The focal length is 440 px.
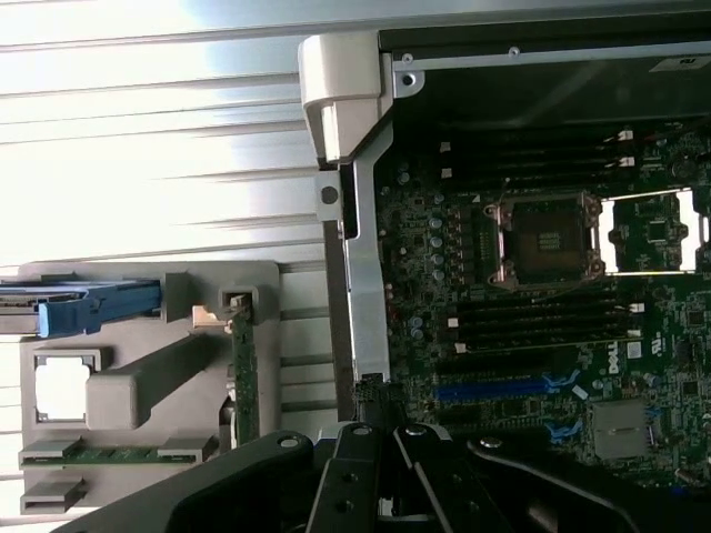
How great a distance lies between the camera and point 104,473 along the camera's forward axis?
1.203 ft

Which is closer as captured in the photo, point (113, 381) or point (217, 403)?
point (113, 381)

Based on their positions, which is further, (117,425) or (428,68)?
(117,425)

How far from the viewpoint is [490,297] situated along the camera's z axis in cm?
35.3

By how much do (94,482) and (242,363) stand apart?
193 millimetres

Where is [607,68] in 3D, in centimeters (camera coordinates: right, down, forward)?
(14.3, -11.5, 24.4)

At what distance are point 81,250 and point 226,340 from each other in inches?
5.75

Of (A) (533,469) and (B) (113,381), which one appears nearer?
(A) (533,469)

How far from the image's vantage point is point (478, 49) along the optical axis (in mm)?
200

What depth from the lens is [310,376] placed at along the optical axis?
37.3 centimetres

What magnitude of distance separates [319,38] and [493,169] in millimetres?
196

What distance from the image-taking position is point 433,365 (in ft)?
1.163

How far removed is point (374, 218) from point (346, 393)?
7.38 inches

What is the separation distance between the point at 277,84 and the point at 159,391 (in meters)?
0.255

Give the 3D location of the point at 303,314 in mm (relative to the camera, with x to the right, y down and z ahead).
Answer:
(-43, 36, 371)

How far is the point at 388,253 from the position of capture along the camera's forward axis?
350mm

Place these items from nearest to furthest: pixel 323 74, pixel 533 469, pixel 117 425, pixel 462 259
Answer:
pixel 533 469
pixel 323 74
pixel 117 425
pixel 462 259

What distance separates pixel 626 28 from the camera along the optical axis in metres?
0.208

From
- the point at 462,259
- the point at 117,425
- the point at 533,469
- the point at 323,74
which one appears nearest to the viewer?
the point at 533,469

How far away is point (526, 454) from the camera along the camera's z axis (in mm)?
98

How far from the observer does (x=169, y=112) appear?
364 millimetres

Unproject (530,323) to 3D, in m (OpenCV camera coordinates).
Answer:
(0.142, 0.042, 0.352)

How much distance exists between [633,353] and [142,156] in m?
0.441
